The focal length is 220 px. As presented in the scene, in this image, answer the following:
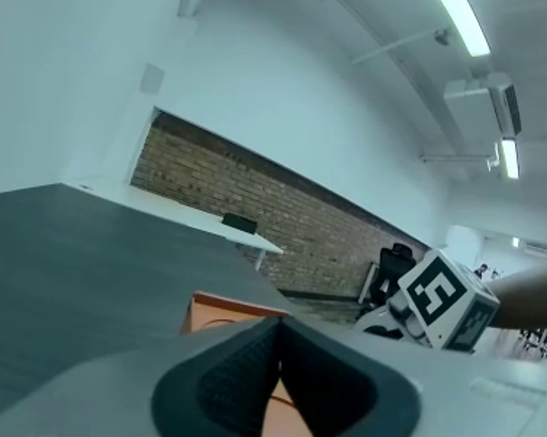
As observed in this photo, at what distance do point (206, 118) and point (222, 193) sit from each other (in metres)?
0.65

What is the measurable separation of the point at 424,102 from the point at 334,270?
2.45m

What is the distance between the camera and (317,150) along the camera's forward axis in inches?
83.37

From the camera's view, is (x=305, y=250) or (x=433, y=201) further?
(x=433, y=201)

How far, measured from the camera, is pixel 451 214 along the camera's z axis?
12.259 ft

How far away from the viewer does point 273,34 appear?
165.4 centimetres

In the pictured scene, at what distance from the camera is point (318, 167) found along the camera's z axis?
7.108 feet

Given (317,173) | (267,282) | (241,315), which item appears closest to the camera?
(241,315)

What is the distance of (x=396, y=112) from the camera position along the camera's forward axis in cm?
259.7

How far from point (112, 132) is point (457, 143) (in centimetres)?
427.5

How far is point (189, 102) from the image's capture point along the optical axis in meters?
1.51

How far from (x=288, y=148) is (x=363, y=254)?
1.92m

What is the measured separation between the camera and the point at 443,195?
3.69 metres

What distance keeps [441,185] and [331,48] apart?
331.8 cm

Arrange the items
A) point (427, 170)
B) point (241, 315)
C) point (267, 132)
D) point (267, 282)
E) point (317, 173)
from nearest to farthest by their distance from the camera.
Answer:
point (241, 315) → point (267, 282) → point (267, 132) → point (317, 173) → point (427, 170)

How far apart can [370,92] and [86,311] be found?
3025 millimetres

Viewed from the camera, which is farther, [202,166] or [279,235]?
[279,235]

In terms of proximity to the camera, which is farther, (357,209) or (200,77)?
(357,209)

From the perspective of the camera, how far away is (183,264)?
1.706 feet

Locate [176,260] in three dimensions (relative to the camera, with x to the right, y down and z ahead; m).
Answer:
(-0.247, 0.108, 0.530)

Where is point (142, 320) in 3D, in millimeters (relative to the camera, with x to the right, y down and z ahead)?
(-183, 144, 269)

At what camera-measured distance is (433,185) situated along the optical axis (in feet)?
11.13

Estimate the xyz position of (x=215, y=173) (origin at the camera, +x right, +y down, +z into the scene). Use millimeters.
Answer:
(-501, -387, 1838)
